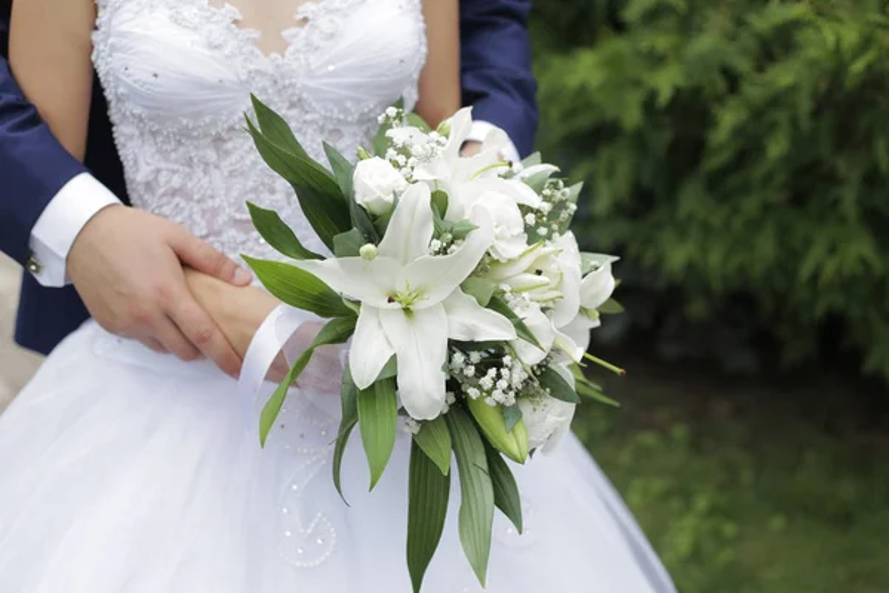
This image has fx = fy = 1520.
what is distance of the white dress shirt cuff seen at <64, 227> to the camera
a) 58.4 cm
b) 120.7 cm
b
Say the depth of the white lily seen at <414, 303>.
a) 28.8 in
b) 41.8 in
b
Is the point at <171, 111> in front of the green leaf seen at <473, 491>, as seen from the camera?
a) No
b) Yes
a
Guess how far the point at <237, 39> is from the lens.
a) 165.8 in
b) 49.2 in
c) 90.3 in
b
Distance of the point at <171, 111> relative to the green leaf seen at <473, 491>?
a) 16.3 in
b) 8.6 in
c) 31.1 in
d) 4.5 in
a
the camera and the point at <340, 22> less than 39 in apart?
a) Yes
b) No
b
